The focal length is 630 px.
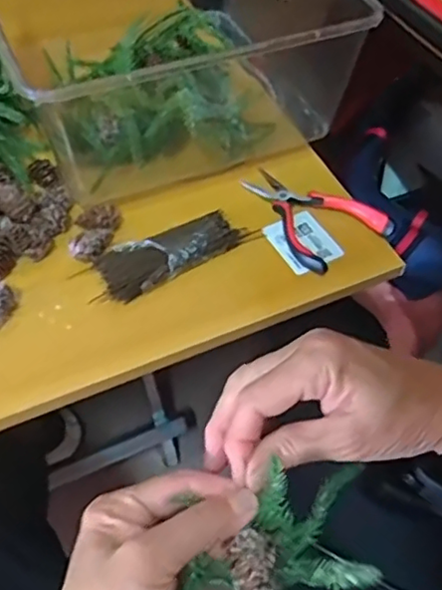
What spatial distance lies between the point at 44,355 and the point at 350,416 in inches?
9.84

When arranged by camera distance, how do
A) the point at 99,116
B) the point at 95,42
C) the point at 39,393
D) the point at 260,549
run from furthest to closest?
the point at 95,42 > the point at 99,116 > the point at 39,393 > the point at 260,549

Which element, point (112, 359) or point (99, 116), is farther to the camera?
point (99, 116)

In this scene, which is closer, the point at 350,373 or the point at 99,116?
the point at 350,373

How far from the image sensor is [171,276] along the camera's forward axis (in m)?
0.505

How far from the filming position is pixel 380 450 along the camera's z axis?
31.2 centimetres

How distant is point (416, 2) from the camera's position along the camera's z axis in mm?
470

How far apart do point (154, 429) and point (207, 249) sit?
17.75 inches

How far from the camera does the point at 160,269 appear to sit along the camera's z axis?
502 mm

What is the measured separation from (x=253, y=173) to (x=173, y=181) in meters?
0.076

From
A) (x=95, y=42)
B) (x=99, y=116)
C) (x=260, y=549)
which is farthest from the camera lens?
(x=95, y=42)

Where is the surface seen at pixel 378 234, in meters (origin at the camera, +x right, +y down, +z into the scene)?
(0.138, -0.053, 0.537)

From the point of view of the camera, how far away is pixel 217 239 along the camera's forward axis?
0.516m

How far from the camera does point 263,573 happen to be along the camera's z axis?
0.298m

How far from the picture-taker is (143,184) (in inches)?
23.48

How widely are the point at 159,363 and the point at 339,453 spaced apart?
0.645ft

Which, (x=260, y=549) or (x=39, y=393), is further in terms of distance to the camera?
(x=39, y=393)

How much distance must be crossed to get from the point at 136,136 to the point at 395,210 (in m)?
0.342

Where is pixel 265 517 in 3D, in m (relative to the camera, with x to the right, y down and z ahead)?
(0.023, 0.110, 0.317)

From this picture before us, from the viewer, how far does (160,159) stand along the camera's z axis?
0.592 meters

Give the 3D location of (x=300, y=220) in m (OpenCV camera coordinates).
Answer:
(0.071, -0.066, 0.554)

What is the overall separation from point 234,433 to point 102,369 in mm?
179

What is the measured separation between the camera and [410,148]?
0.870 m
